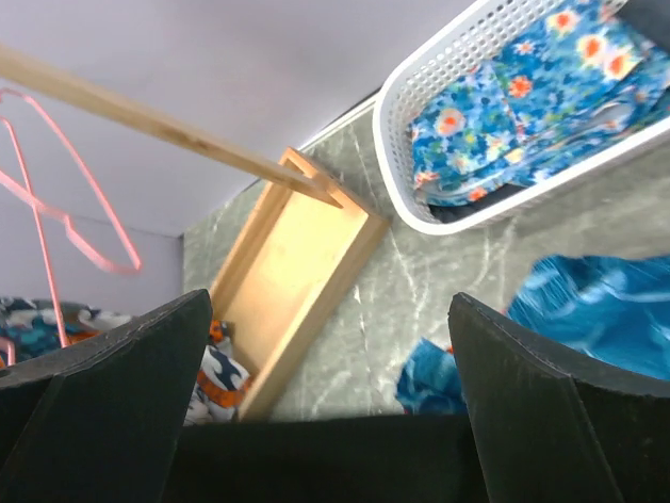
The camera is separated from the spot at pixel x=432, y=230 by 18in.
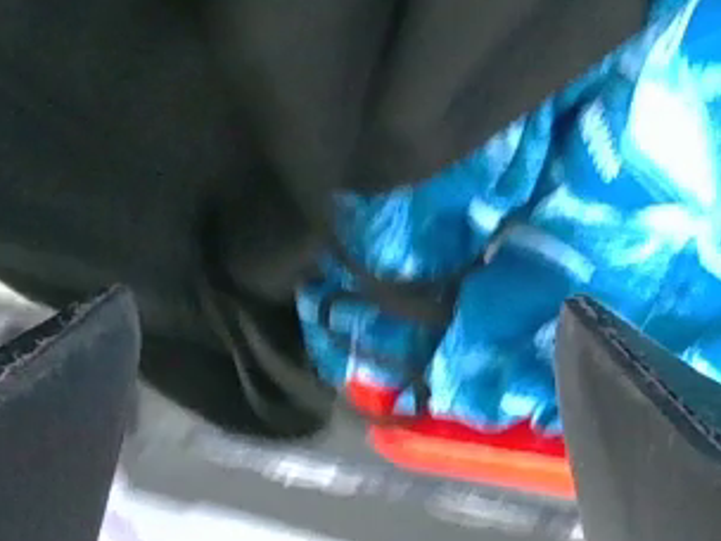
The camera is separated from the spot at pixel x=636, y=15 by 9in.
